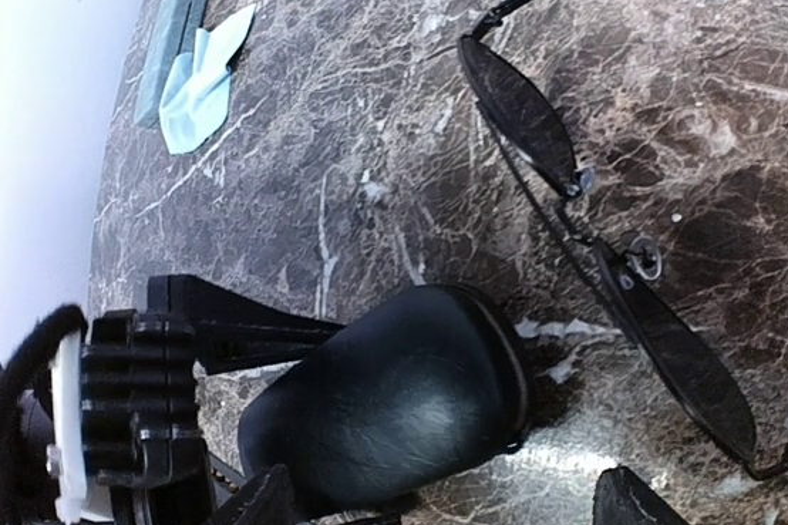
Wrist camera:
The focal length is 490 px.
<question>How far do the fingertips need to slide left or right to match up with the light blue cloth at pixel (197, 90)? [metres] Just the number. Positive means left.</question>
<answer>0.200</answer>
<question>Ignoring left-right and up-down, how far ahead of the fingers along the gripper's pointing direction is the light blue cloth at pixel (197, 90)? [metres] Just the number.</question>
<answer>0.305</answer>
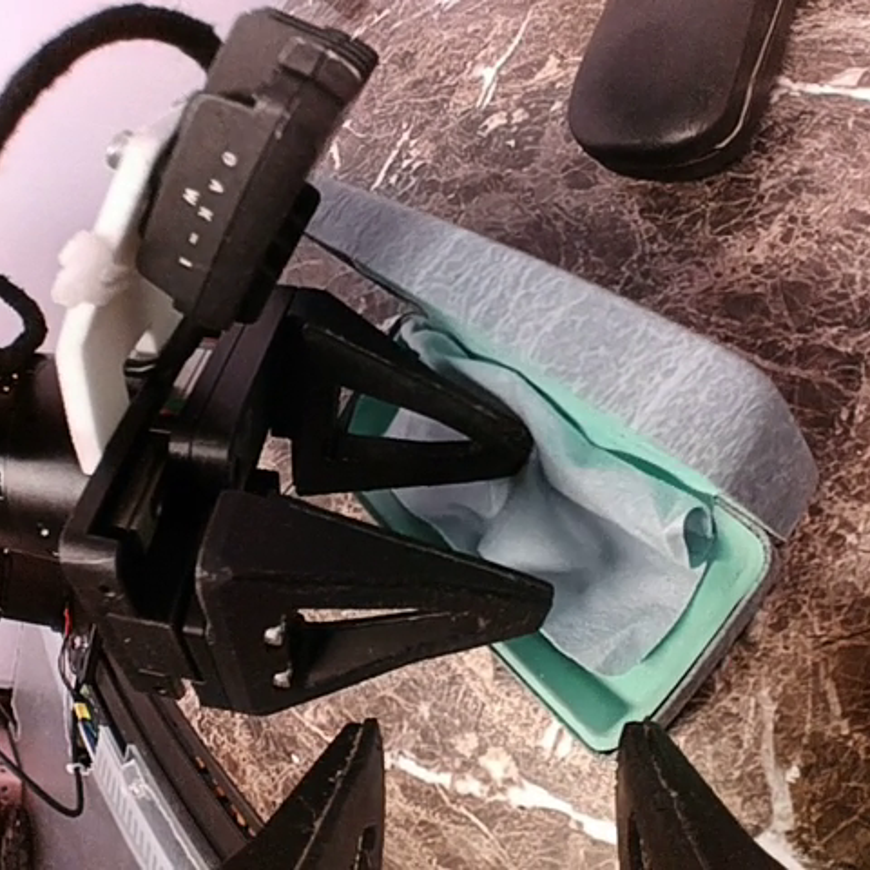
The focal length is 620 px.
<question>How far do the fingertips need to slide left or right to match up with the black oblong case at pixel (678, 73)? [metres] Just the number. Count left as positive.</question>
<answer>-0.054</answer>
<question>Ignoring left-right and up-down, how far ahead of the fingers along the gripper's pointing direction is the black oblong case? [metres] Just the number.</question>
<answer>0.131</answer>
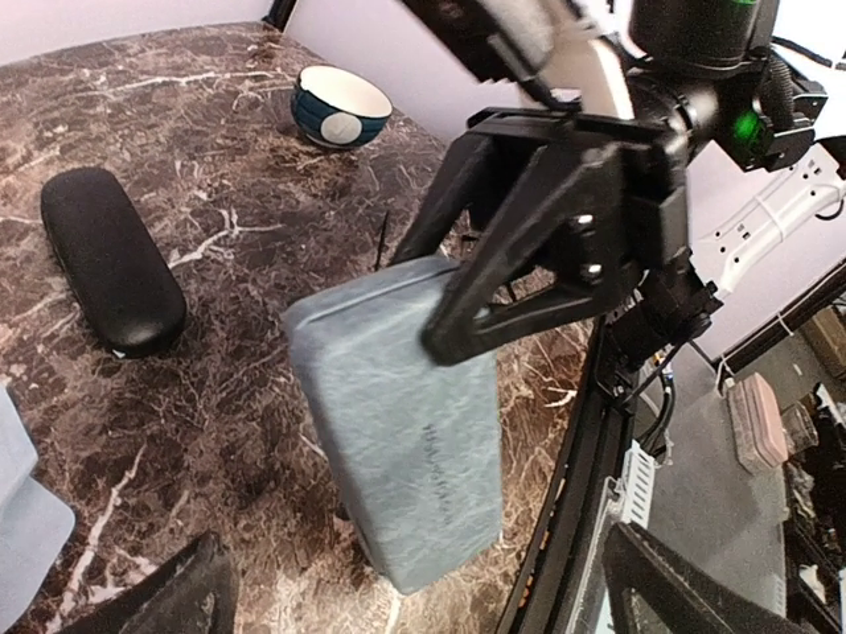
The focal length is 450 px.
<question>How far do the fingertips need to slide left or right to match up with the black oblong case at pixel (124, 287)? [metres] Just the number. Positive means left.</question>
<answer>0.173</answer>
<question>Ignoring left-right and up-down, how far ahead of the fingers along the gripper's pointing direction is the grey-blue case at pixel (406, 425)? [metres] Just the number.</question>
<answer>0.059</answer>
